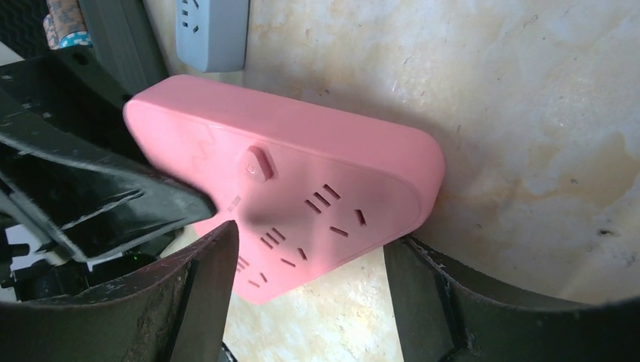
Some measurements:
What is the depth value of point (159, 111)?
Looks like 135 millimeters.
Where along the depth axis is point (507, 250), counting from the camera?
Somewhere near 115 millimeters.
Going by depth from the camera, is point (596, 34) the nearer one relative to point (123, 101)? Return a boolean.
True
Work out how far point (169, 111) is from the camera's viewpoint.
133 millimeters, roughly.
Tell me the distance between point (507, 250) and point (309, 26).
Somewhere around 134 millimeters.
So how far away from us is point (309, 26) in this picture?
162 millimeters, roughly.
How far is point (493, 19) located from point (169, 111)?
~124 millimeters
how far between point (123, 101) and point (596, 34)
Roughly 211 millimeters.
